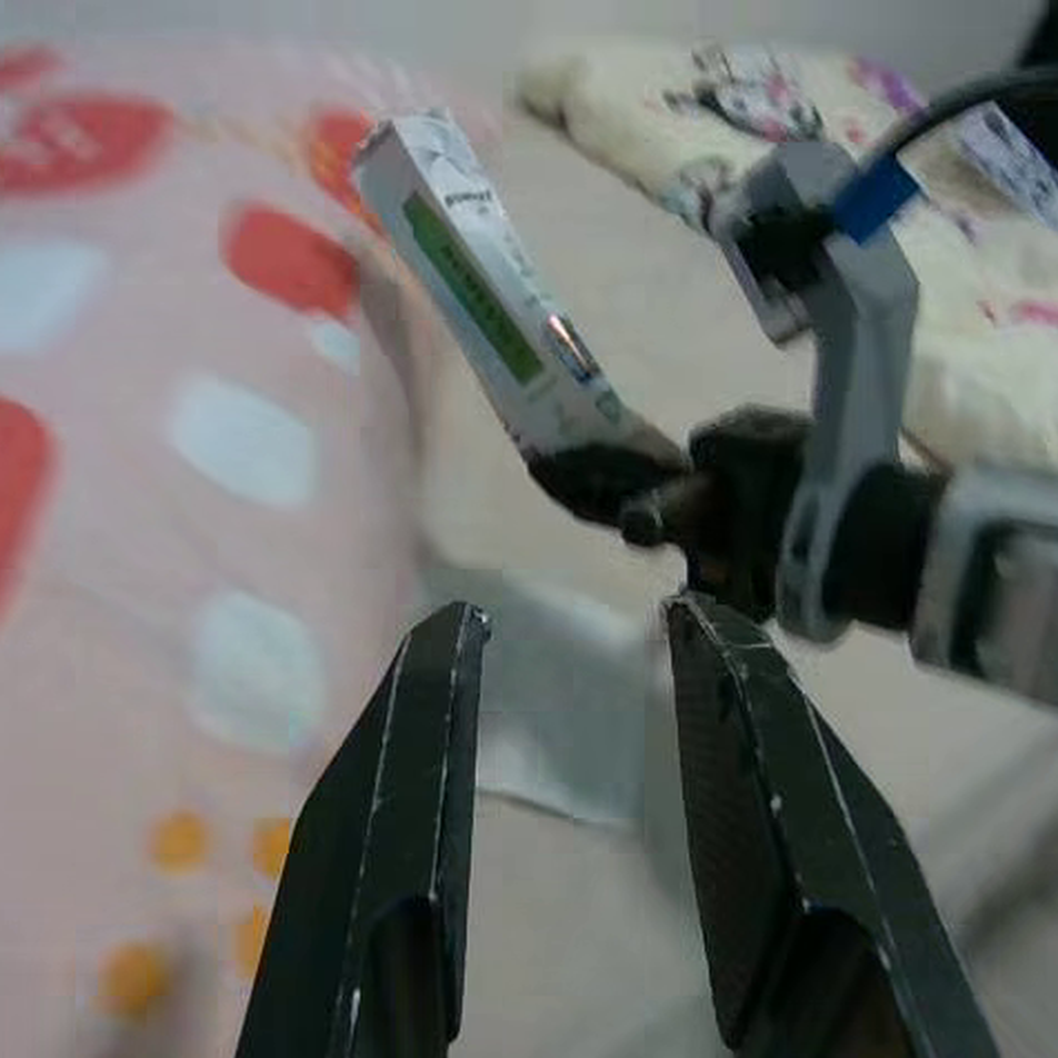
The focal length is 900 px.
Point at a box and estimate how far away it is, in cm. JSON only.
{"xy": [478, 285], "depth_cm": 30.1}
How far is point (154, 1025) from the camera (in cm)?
16.0
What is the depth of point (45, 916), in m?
0.16
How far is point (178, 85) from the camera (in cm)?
37.4
